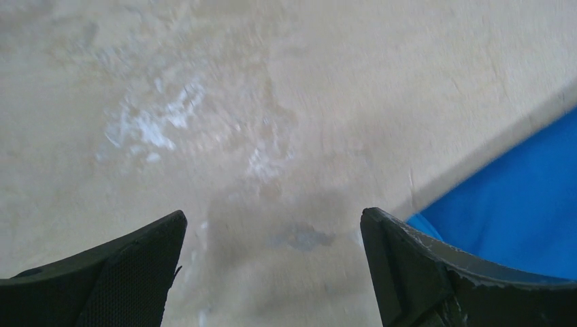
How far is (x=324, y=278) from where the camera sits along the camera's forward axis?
169 millimetres

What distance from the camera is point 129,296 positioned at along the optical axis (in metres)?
0.095

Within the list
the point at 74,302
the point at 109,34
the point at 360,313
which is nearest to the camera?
the point at 74,302

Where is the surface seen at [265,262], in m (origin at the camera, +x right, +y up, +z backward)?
(-0.016, -0.056, -0.171)

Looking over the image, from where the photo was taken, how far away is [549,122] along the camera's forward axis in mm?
177

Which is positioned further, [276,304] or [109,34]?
[109,34]

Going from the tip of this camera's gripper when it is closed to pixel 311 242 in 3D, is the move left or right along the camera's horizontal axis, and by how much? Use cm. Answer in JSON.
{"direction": "right", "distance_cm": 1.9}

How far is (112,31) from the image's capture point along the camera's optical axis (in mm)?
189

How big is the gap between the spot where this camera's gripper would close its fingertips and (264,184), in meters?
0.033

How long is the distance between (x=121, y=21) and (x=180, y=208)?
12.9 cm

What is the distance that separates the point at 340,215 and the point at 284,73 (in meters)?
0.094

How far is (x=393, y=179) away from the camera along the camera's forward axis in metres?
0.175

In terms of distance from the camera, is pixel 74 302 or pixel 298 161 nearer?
pixel 74 302

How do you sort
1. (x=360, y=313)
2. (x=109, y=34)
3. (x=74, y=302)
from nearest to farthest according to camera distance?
(x=74, y=302)
(x=360, y=313)
(x=109, y=34)

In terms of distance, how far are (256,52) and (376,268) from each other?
0.143 m

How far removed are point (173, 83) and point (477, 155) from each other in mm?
193

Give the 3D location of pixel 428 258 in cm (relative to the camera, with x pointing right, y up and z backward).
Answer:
(4.1, -2.8, -8.9)

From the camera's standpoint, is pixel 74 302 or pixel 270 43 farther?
pixel 270 43

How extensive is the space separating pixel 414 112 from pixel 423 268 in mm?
115

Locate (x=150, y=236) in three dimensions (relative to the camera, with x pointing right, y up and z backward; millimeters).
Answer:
(-53, -26, -109)

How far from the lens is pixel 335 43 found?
0.185 meters

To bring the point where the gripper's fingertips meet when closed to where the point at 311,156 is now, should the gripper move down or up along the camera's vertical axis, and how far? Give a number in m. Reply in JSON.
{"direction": "up", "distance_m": 0.031}

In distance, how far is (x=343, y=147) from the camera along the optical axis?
17.8cm

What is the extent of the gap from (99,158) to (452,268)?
0.194 meters

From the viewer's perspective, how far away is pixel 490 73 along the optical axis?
18.1 cm

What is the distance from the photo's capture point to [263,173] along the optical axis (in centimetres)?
17.7

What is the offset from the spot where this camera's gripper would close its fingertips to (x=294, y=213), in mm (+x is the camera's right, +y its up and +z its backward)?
(9, -3, -25)
